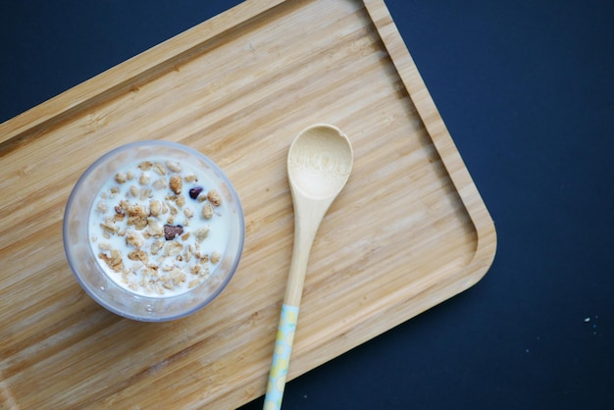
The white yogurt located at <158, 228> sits 42 centimetres from the camera.
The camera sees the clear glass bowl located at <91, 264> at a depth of 42 centimetres.
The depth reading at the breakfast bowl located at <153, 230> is 42 centimetres.
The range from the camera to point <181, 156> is 43 centimetres.
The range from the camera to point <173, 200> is 42 centimetres.
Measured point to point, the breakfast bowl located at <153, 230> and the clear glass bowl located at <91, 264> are 4 centimetres apart.
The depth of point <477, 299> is 49 centimetres.
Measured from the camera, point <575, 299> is 49 centimetres away.
